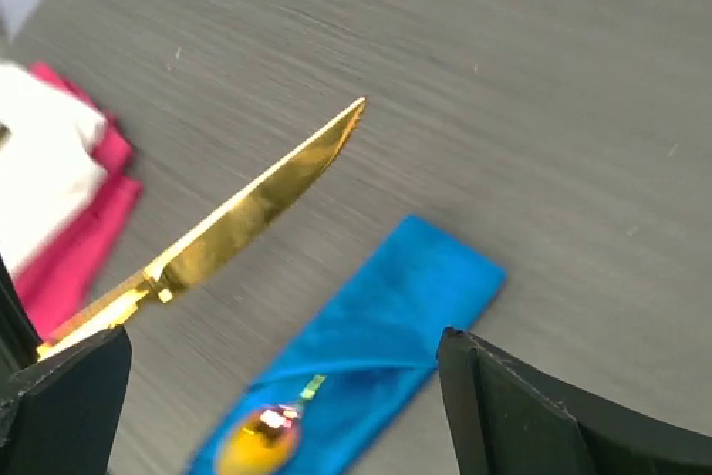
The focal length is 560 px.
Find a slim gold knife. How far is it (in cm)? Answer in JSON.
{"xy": [226, 232], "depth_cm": 23.2}
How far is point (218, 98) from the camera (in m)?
0.526
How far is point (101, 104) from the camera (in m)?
0.577
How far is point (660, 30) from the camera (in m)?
0.405
